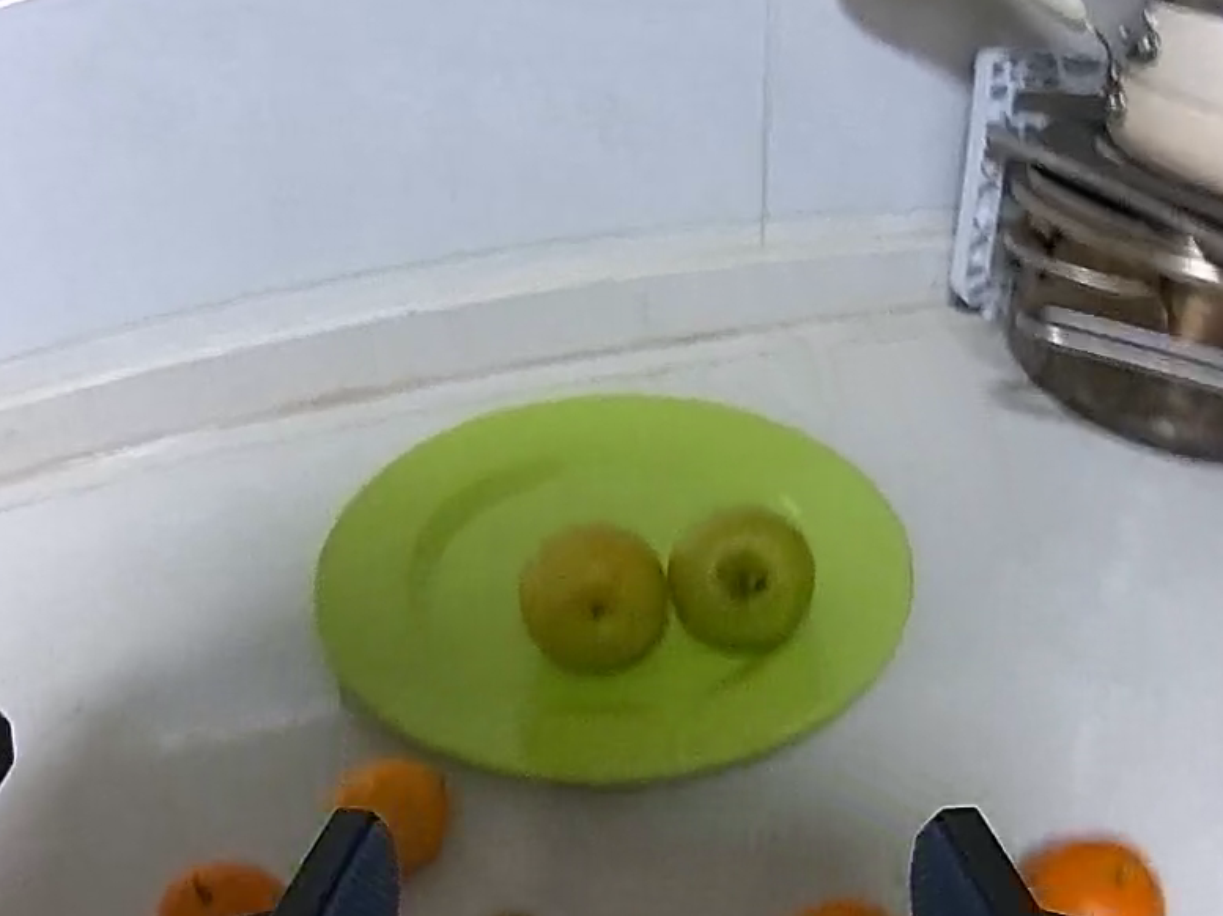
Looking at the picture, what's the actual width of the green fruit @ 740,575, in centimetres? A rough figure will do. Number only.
5
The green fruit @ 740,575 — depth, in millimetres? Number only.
312
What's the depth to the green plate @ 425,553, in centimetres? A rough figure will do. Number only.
37
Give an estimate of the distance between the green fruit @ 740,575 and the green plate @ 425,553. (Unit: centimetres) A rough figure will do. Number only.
13
